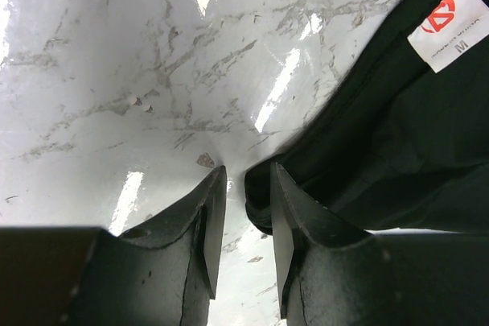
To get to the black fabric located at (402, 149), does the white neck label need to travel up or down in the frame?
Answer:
down
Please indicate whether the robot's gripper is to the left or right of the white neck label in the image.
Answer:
left
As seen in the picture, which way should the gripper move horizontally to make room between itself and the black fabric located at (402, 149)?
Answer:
left
